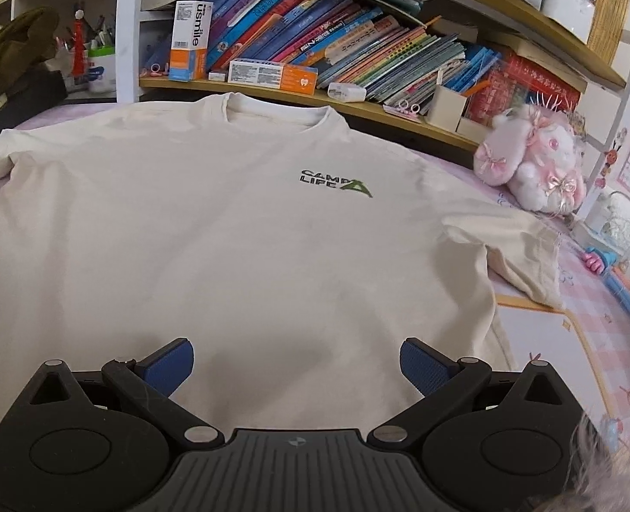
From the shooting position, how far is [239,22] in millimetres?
441

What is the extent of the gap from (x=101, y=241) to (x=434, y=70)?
563 mm

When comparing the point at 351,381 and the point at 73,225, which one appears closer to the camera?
the point at 351,381

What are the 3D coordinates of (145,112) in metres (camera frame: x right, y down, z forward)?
(-0.244, -0.213, 0.394)

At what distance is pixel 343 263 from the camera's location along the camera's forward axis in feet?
0.79

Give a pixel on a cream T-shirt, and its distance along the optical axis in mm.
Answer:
(228, 236), 237 mm

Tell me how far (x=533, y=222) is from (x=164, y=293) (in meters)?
0.44

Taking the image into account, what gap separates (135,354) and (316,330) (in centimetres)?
10.6

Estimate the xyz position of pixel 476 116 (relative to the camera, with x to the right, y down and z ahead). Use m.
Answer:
(0.300, -0.256, 0.502)

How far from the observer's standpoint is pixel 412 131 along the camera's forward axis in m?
0.51

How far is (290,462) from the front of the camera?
0.05 m

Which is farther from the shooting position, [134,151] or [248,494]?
[134,151]

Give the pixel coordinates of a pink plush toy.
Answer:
(530, 158)

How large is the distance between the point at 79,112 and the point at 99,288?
17.41 inches

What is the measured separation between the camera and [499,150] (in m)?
0.43

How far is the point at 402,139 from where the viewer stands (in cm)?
51.7

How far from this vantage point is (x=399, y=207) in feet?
1.06

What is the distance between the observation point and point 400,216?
31.1 cm

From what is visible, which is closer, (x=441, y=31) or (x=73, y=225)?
(x=73, y=225)
